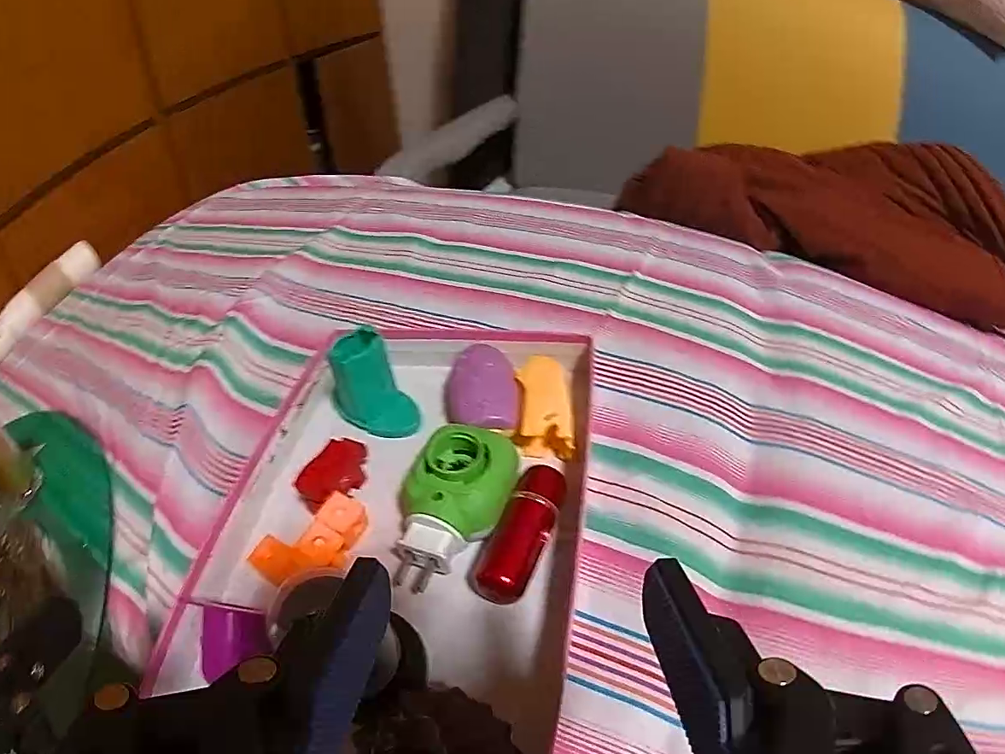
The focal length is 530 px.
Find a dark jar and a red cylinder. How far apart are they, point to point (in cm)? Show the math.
Dark jar: pixel (308, 595), depth ≈ 18.0 cm
Red cylinder: pixel (523, 530), depth ≈ 24.1 cm
Offset across the image ≈ 8.4 cm
Depth offset = 24.1 - 18.0 = 6.1 cm
Total distance = √(offset across the image² + depth offset²) = √(8.4² + 6.1²) = 10.4 cm
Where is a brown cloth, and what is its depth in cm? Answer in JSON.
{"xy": [867, 224], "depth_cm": 41.1}
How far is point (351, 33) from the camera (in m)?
1.025
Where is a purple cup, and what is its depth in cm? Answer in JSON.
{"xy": [233, 637], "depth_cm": 20.0}
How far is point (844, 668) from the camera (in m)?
0.198
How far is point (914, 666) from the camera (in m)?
0.191
